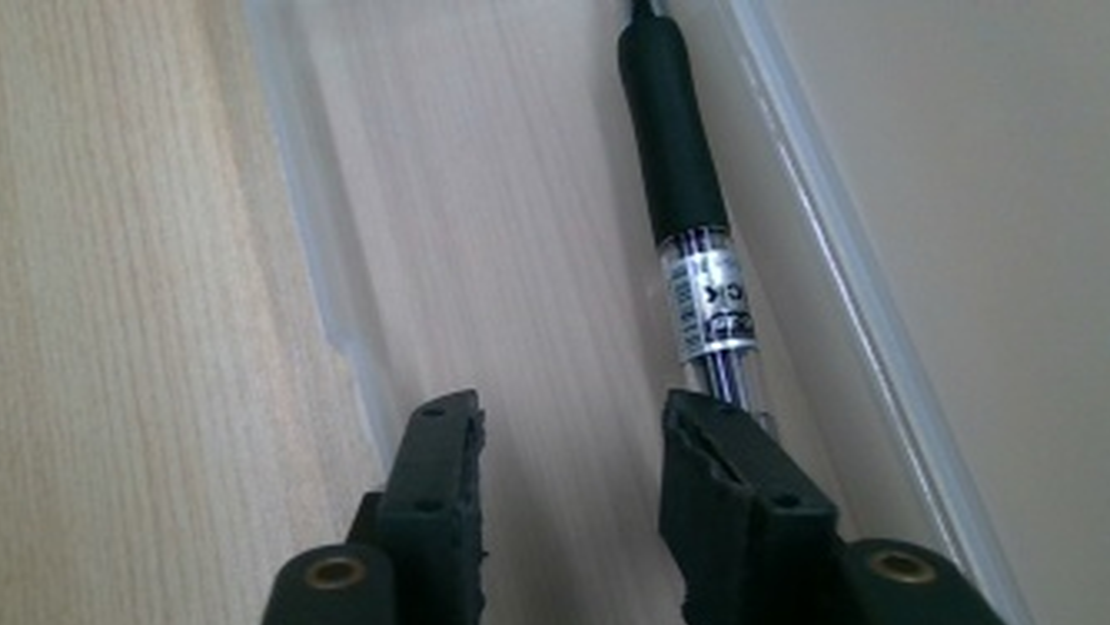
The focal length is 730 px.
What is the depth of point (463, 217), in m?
0.123
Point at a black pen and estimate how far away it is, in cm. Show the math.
Location: (716, 330)
Opposite edges: (654, 220), (722, 206)
Size in the image = sqrt((722 - 654)**2 + (220 - 206)**2) = 69 px
Physical size ~ 1.1 cm
Depth = focal length * physical size / size in the image = 730 * 1.1 / 69 = 11.6 cm
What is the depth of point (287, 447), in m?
0.115
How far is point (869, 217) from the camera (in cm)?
12.3
